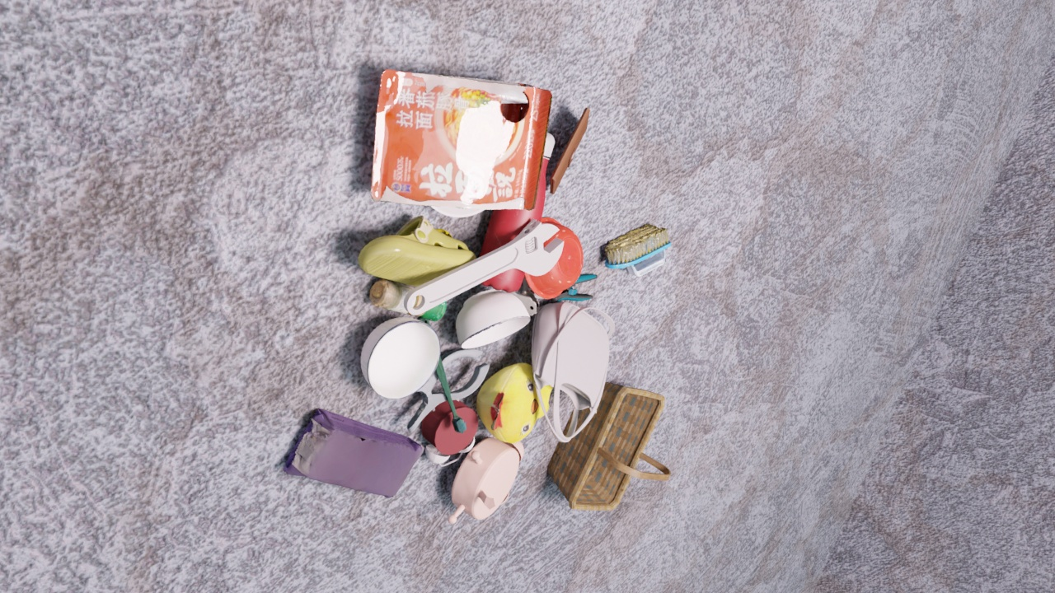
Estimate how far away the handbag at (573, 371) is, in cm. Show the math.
Opposite edges: (578, 305), (559, 441)
Real size ≈ 22.9 cm
Apparent size = √((578 - 559)² + (441 - 305)²) = 137 px
Focal length ≈ 760 px
Distance from the camera = focal length · real size / apparent size = 760 · 22.9 / 137 = 127.0 cm
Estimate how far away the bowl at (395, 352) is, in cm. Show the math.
Opposite edges: (400, 317), (400, 398)
Real size ≈ 11.5 cm
Apparent size = 398 - 317 = 81 px
Distance from the camera = focal length · real size / apparent size = 760 · 11.5 / 81 = 107.9 cm
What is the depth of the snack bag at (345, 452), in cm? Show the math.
Opposite edges: (295, 438), (408, 474)
Real size ≈ 17.2 cm
Apparent size = √((408 - 295)² + (474 - 438)²) = 119 px
Distance from the camera = focal length · real size / apparent size = 760 · 17.2 / 119 = 109.8 cm
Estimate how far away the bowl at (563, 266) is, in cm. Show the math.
Opposite edges: (566, 226), (546, 299)
Real size ≈ 12.0 cm
Apparent size = √((566 - 546)² + (299 - 226)²) = 76 px
Distance from the camera = focal length · real size / apparent size = 760 · 12.0 / 76 = 120.0 cm
